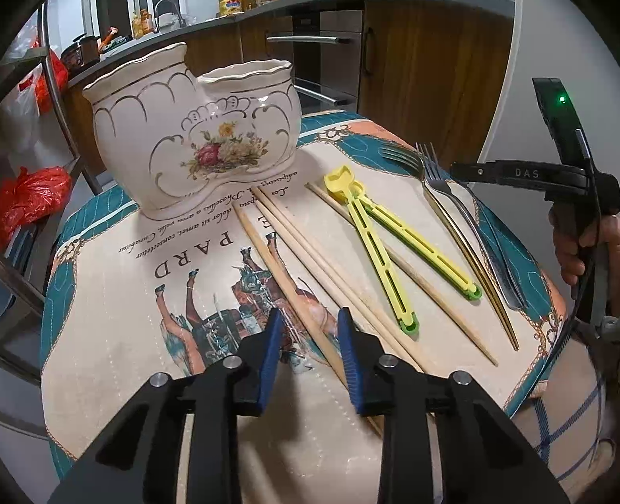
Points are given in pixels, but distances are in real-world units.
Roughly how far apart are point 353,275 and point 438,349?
0.068 meters

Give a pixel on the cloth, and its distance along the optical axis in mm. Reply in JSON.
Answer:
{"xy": [111, 334], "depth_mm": 116}

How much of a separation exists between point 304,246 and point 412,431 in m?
0.129

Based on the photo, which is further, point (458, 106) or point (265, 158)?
point (458, 106)

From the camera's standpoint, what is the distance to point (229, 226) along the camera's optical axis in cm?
17.4

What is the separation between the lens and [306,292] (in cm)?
14.0

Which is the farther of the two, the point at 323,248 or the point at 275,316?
the point at 323,248

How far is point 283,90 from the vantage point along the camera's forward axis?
158 mm

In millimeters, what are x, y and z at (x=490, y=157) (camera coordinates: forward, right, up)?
(284, 280, 149)

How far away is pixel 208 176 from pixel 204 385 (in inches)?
6.47

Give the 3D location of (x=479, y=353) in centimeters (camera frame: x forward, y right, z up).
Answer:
(11.0, 10.1, -5.9)

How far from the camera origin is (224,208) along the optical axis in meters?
0.187

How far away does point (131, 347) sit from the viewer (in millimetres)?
113

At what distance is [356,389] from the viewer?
7.0 centimetres

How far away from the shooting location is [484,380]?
0.327 ft

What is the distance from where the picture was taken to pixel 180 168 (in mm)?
151

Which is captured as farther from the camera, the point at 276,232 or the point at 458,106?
the point at 458,106

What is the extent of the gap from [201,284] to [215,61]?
5.078ft
